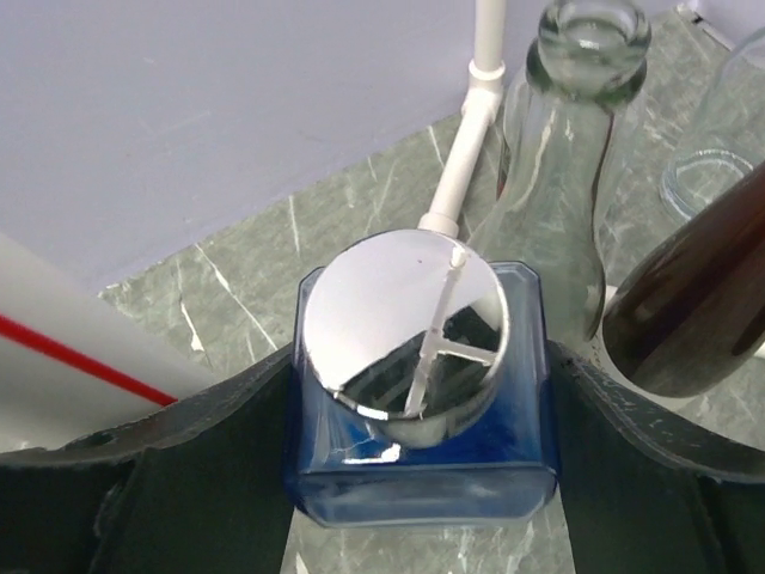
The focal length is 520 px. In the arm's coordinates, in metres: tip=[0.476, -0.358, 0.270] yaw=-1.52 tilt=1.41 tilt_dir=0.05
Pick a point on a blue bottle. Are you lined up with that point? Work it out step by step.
Blue bottle: pixel (450, 465)
Where the gripper would land if it went straight down: (432, 350)
Gap right in the picture ≈ 0.005 m
Gap up in the picture ≈ -0.037 m
Picture right, in the arm's axes = (cos(yaw), sin(yaw)) = (cos(-1.52), sin(-1.52)) = (0.051, -0.999)
Picture up, in the arm's axes = (-sin(yaw), cos(yaw)) = (0.999, 0.051)
Move = gap right × picture right + gap up × picture up = 0.005 × (0.051, -0.999) + (-0.037) × (0.999, 0.051) = (-0.037, -0.007) m
Target = tip + move = (0.476, -0.358) + (-0.037, -0.007) = (0.439, -0.365) m
Distance to move = √((-0.037)² + (-0.007)²) = 0.038 m
Lined up (within 0.02 m)? 0.038 ≥ 0.02, so no
